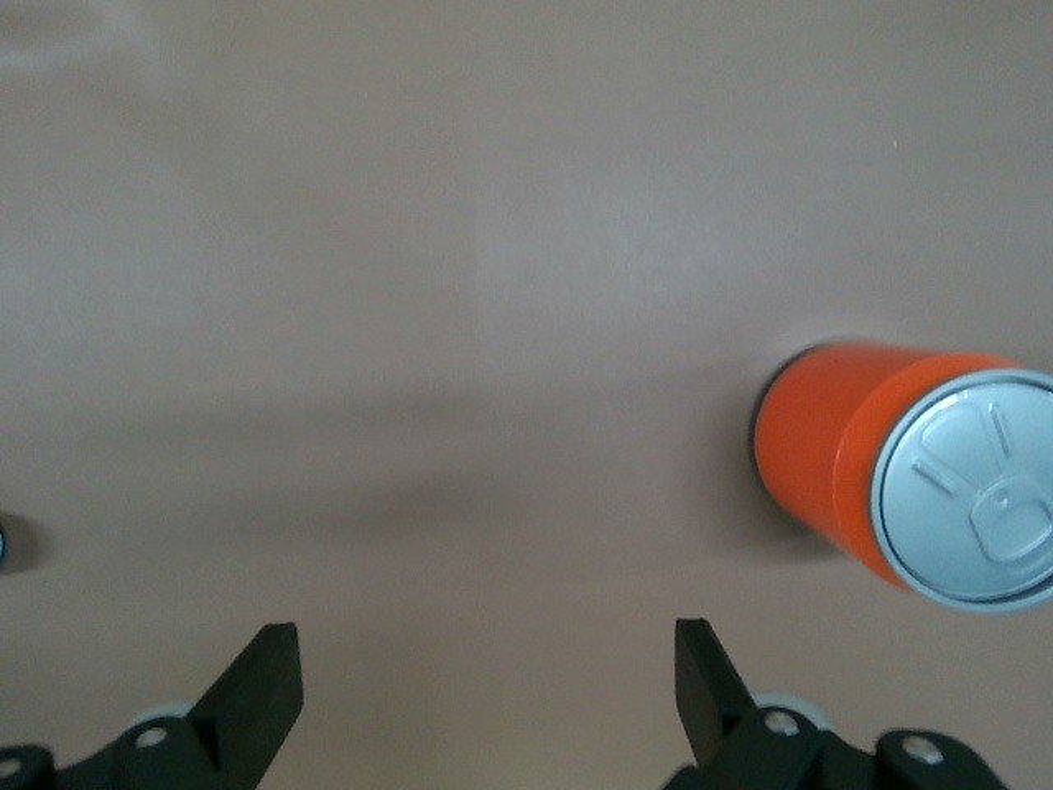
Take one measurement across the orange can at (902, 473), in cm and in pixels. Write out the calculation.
Actual size ≈ 17.5 cm
Endpoints: (902, 348), (902, 585)
Apparent size = 585 - 348 = 237 px
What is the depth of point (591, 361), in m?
0.608
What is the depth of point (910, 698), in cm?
65.8
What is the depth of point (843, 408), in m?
0.469
